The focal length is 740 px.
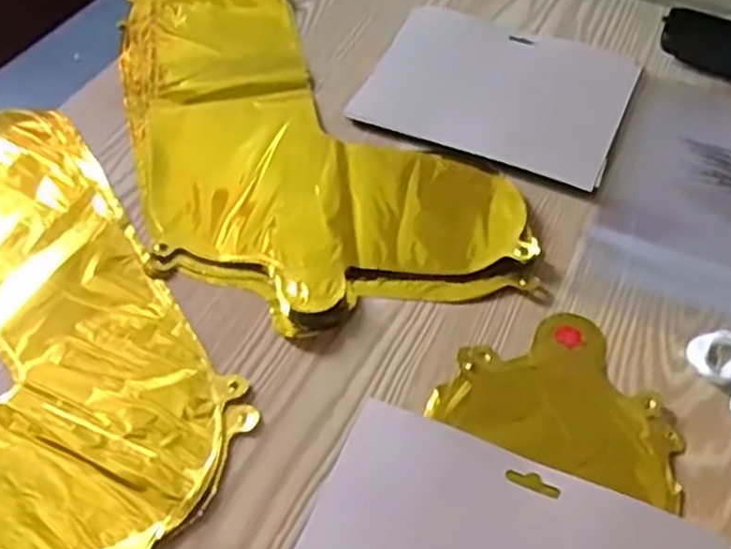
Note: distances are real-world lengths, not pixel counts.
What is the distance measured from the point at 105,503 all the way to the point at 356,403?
0.14m

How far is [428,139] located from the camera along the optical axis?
57.4 cm

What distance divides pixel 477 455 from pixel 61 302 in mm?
268

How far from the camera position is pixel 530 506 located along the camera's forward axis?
381 millimetres

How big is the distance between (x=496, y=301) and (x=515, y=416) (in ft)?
0.27

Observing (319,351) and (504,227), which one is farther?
(504,227)

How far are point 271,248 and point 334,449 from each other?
14.4cm

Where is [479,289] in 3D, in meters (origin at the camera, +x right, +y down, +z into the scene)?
(0.072, 0.009, 0.471)

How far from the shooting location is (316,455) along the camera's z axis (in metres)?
0.40

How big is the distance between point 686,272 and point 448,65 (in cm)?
26.2

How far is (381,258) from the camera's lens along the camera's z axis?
0.48 meters

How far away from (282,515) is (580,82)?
0.42m

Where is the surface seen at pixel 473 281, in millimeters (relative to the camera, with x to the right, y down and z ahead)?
(68, 4, 474)

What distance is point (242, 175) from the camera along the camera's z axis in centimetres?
52.7

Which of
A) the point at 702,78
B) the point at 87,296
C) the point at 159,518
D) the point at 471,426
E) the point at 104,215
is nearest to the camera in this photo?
the point at 159,518

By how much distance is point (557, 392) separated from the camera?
0.42 m

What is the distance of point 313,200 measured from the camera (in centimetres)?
50.9

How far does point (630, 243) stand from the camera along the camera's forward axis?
503 millimetres

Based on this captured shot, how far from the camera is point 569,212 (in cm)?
51.9

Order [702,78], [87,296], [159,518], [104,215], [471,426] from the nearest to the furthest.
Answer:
1. [159,518]
2. [471,426]
3. [87,296]
4. [104,215]
5. [702,78]

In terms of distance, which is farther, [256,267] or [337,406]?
[256,267]

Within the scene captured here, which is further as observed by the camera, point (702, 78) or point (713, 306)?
point (702, 78)

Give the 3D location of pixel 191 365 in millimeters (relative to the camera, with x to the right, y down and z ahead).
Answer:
(-101, 53, 428)
